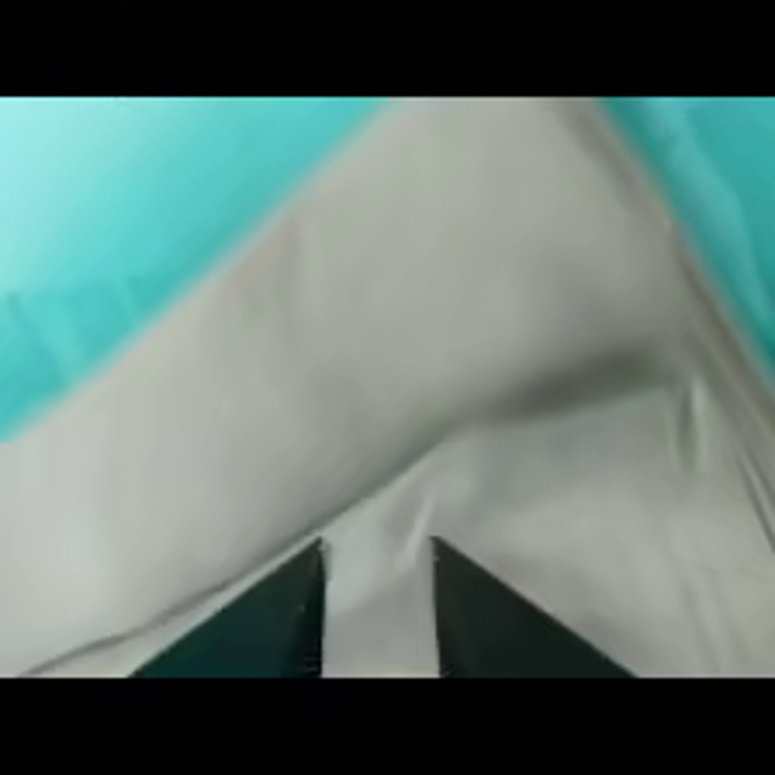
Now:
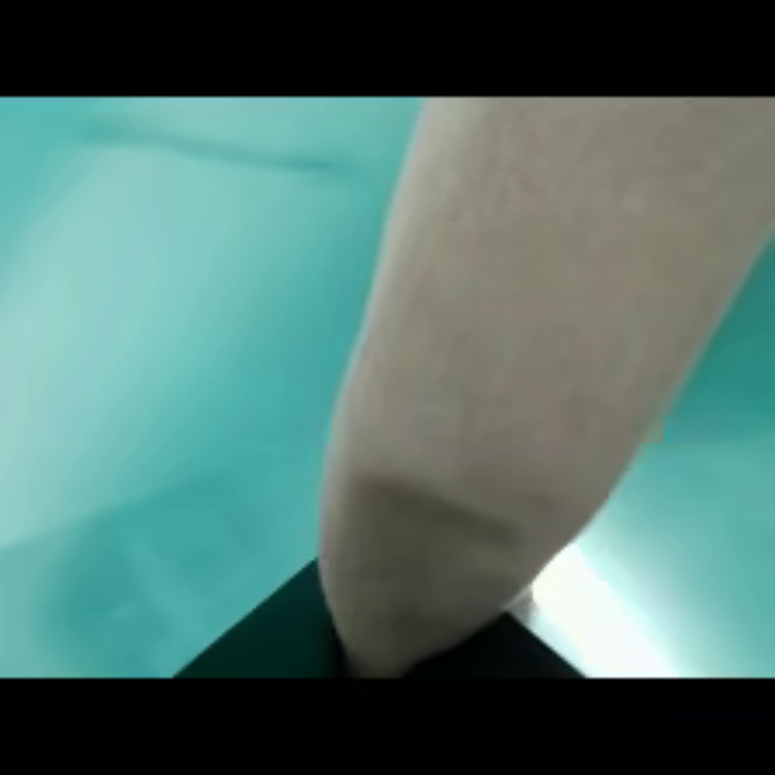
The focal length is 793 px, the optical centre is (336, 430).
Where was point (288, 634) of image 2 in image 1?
on the gripper
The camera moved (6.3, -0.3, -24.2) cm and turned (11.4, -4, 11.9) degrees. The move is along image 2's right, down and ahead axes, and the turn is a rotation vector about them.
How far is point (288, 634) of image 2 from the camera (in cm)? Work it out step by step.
Same point in image 1: it moves with the camera, so can't triangulate
Estimated depth ~ 11.8 cm
